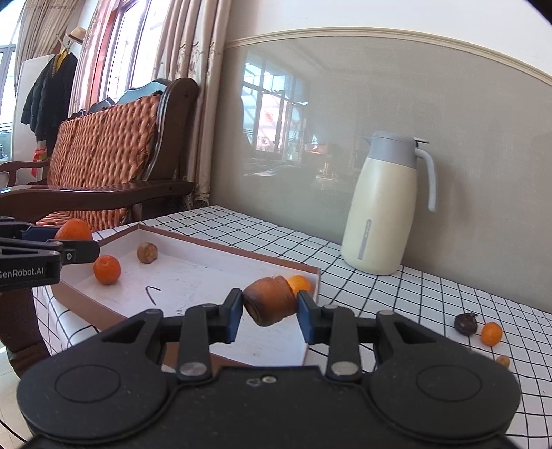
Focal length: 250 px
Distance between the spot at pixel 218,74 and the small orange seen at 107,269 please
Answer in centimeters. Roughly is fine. Roughly 70 centimeters in a straight line.
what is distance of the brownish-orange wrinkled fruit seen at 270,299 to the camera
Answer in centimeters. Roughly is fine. Looks like 13 centimeters.
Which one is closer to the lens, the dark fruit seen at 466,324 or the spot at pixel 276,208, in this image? The dark fruit seen at 466,324.
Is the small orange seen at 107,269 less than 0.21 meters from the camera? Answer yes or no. no
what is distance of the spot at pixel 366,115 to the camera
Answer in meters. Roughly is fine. Estimated at 0.54 meters.
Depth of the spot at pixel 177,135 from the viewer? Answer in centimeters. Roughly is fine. 73 centimeters, roughly.
